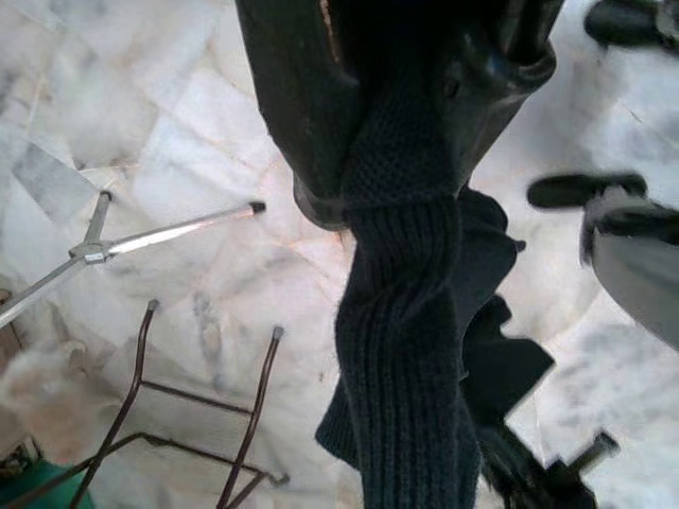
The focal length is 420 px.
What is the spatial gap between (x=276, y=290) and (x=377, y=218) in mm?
1037

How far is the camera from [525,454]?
0.992 feet

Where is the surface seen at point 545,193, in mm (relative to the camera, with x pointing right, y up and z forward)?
(376, 123, 774)

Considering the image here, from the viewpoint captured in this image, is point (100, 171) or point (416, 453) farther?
point (100, 171)

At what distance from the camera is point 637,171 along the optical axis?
733mm

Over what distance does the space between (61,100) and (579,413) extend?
1.450 meters

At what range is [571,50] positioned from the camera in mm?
690

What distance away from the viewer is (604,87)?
0.696m

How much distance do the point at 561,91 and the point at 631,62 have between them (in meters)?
0.104

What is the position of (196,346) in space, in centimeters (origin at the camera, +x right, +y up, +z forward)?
(-42.2, -25.2, 123.9)

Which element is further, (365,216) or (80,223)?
(80,223)

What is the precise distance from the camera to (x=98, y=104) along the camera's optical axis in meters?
0.996

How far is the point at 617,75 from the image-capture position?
68.5 centimetres

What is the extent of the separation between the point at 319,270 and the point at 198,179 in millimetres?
360

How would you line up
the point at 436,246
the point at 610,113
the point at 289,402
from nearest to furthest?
the point at 436,246, the point at 610,113, the point at 289,402

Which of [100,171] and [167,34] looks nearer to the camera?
[167,34]

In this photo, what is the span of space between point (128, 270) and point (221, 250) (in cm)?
31.6

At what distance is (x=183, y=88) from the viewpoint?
0.922 metres

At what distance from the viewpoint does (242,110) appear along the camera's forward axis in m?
0.906

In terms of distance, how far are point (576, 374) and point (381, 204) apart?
106.5 centimetres

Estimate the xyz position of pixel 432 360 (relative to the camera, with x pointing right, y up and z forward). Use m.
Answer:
(0.013, -0.014, 0.061)

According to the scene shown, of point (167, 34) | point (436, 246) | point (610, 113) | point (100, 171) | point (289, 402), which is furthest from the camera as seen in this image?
point (289, 402)

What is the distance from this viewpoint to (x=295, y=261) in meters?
1.029
